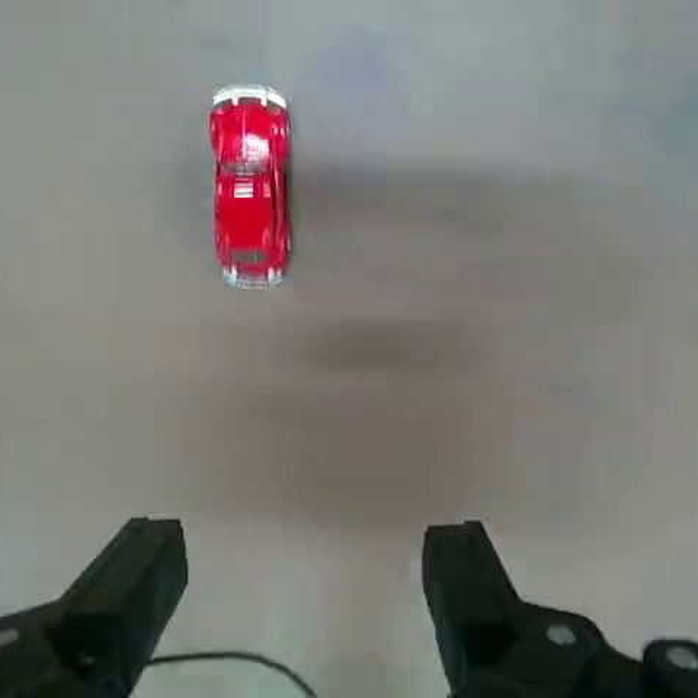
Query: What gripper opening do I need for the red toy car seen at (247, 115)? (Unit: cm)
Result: 4.2 cm
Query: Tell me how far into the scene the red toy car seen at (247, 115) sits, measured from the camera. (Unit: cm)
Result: 31.5 cm
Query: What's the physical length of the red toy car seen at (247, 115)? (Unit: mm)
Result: 120 mm
